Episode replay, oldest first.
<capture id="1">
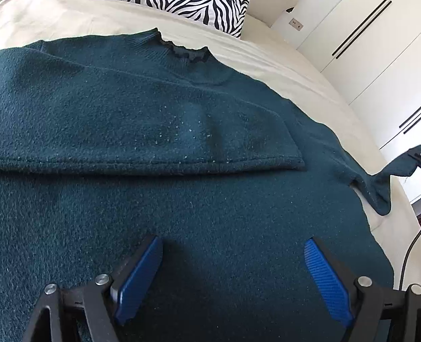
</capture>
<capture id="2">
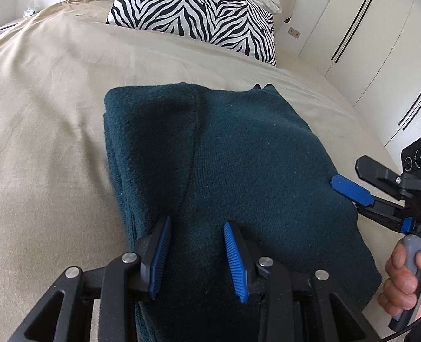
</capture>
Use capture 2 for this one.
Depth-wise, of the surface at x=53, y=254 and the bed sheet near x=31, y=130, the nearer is the surface at x=53, y=254.
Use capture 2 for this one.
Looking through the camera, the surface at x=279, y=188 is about 14.4 centimetres away.
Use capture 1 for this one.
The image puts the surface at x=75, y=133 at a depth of 12.2 centimetres.
